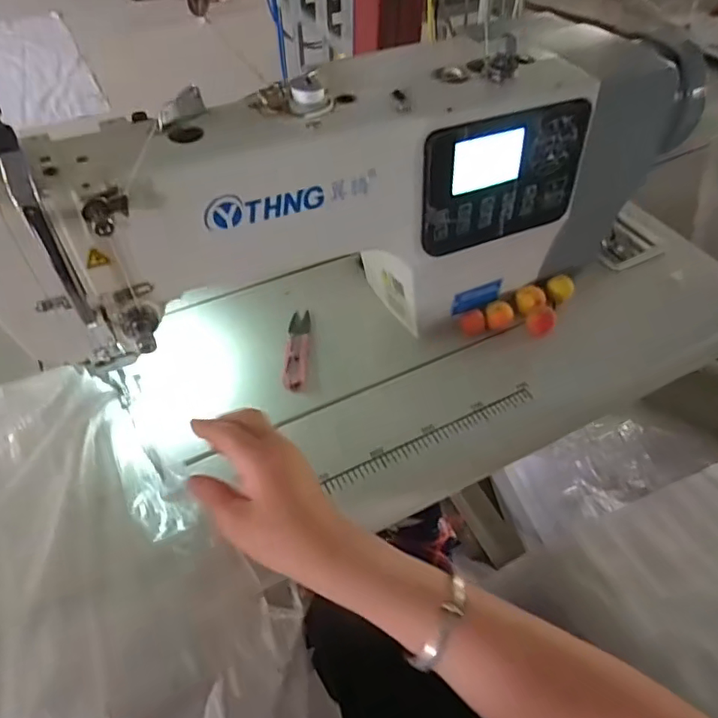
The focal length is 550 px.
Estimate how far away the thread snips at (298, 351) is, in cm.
53.3
